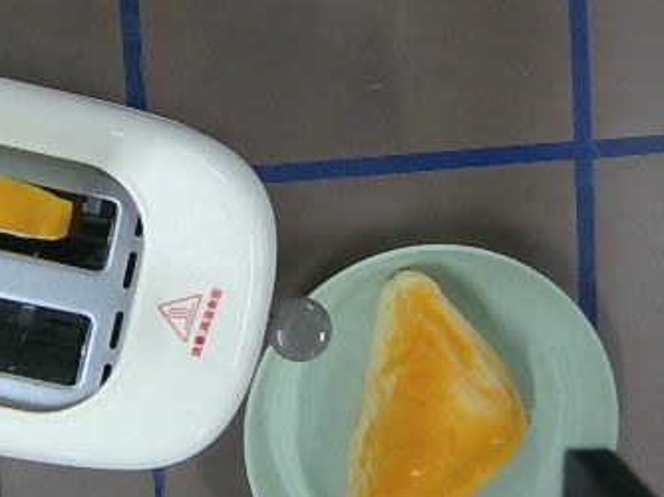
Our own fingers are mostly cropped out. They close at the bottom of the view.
For the fingers to line up with the toaster located at (98, 346), the hand should shift 0.052 metres to the left.
In the gripper's forward direction, the gap from the tips to the toaster located at (98, 346) measures 0.167 metres.
